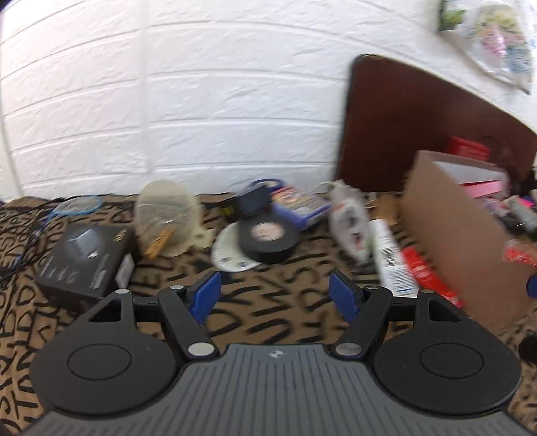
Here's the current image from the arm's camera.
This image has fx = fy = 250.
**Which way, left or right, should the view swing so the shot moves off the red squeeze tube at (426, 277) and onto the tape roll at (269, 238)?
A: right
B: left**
B

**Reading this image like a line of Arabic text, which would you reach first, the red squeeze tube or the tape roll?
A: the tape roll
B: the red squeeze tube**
B

